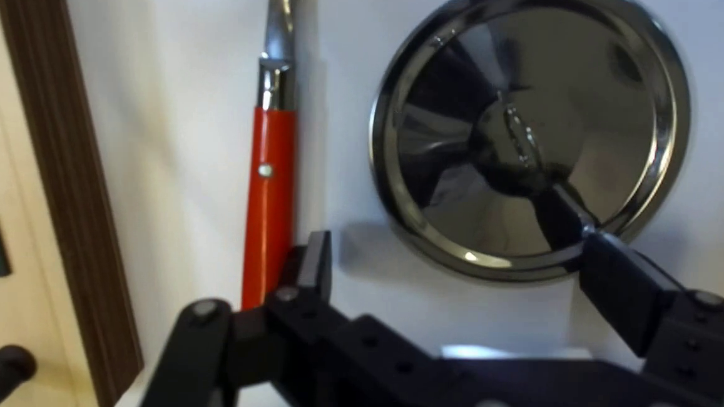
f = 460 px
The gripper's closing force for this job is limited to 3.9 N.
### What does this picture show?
A black gripper is over a white surface with a shiny round metal lid and a utensil with a red handle, and there is a strip of dark wood along the left side.

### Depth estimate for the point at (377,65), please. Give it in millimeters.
146 mm

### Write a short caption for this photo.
A robot gripper reaches over a metal lid and a red-handled utensil on a white surface.

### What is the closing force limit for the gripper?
The closing force limit is 3.9 N.

